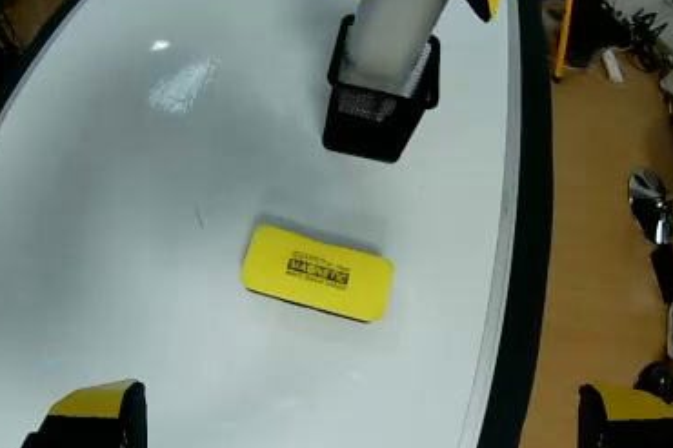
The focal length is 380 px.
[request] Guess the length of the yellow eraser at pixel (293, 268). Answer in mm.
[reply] 108 millimetres
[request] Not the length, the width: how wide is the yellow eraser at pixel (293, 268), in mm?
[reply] 47 millimetres
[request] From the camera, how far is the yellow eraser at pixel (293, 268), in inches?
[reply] 10.8 inches
